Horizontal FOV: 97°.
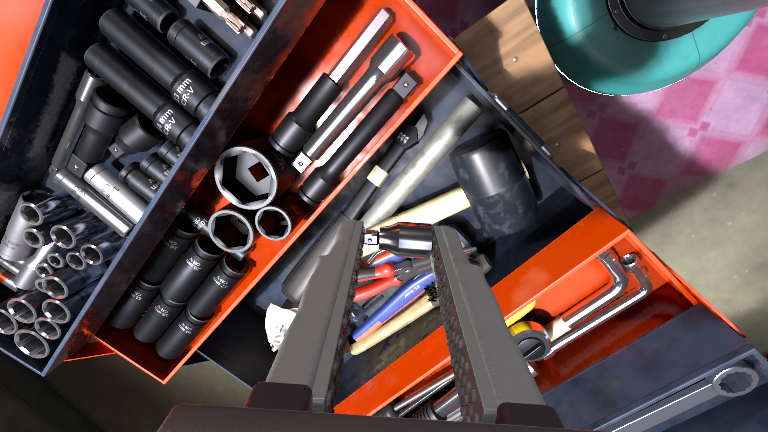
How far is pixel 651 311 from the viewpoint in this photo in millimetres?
282

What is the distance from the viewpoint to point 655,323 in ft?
0.89

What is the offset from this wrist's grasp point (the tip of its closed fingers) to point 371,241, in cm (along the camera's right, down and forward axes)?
(-1.2, 0.1, -0.6)

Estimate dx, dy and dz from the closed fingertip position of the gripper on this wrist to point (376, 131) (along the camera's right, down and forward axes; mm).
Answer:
(-12, -74, 88)

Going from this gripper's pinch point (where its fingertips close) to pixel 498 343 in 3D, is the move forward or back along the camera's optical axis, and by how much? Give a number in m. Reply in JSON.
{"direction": "back", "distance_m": 0.078}

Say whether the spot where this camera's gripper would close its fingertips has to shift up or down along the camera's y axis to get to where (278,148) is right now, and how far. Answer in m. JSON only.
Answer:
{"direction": "up", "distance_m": 0.062}

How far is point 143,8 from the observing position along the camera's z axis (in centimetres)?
19.5

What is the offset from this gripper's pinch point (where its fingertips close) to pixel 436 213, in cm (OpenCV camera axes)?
(4.8, -1.4, 18.6)

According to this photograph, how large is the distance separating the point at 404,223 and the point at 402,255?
0.01 m

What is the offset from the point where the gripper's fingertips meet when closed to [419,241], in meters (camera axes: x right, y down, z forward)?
(0.010, 0.001, -0.011)

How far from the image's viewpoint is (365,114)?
264mm

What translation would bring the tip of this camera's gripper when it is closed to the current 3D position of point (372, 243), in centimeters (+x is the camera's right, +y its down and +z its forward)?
(-1.2, 0.2, -0.5)

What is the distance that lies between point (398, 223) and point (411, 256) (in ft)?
0.06

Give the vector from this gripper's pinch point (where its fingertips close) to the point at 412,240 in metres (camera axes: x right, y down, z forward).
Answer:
(0.007, 0.000, -0.011)

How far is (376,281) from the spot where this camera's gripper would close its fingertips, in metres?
0.24

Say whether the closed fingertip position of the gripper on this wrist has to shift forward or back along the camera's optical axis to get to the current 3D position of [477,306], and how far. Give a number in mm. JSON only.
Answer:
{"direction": "back", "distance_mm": 64}

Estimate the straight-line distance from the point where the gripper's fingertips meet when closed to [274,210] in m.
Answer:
0.13

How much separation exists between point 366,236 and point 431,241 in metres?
0.03

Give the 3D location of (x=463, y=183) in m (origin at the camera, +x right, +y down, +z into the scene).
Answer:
(0.078, -0.032, 0.333)

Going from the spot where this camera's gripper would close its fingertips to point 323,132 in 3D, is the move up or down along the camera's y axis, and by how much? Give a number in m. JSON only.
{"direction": "up", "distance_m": 0.074}
